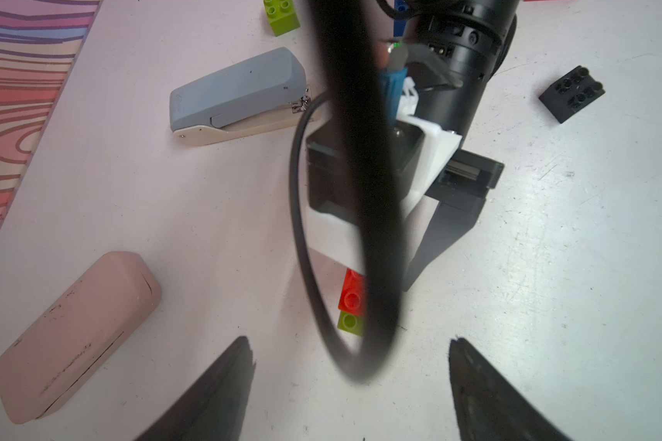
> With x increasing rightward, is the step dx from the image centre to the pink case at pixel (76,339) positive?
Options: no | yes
no
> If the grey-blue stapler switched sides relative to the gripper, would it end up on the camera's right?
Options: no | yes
yes
